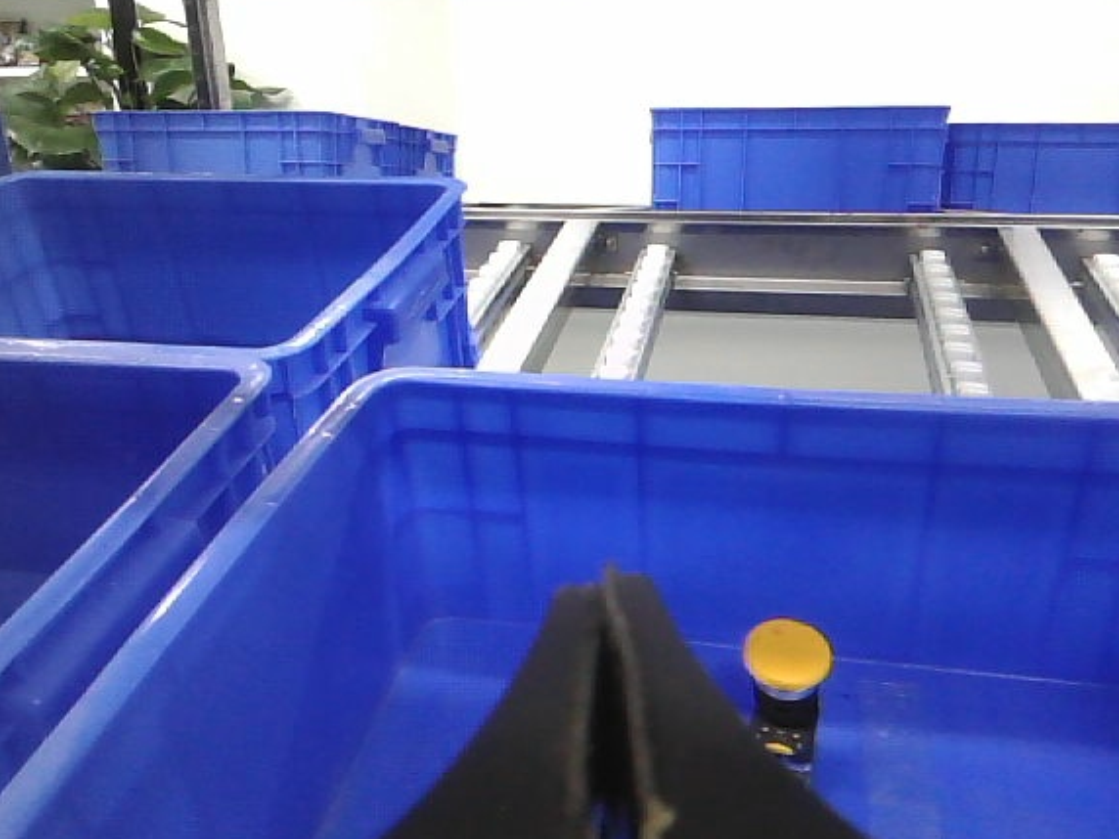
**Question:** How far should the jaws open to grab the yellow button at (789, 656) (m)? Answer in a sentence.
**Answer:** The real-world width of the yellow button at (789, 656) is close to 0.038 m.

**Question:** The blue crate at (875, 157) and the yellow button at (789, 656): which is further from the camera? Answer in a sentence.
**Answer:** Of the pair the blue crate at (875, 157) and the yellow button at (789, 656), the one farther out is the blue crate.

